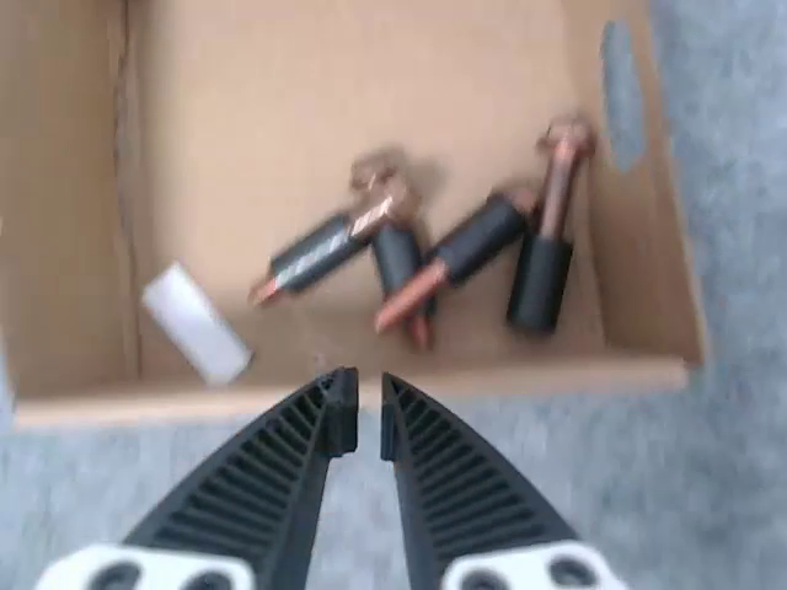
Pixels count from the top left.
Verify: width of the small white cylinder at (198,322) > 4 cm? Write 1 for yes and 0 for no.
0
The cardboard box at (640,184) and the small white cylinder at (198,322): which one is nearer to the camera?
Of the cardboard box at (640,184) and the small white cylinder at (198,322), the lower depth value goes to the cardboard box.
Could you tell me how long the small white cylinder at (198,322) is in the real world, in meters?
Physically, the small white cylinder at (198,322) is about 0.052 m in length.
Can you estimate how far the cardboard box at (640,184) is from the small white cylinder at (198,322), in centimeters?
As the crow flies, the small white cylinder at (198,322) to the cardboard box at (640,184) is 16.7 cm.
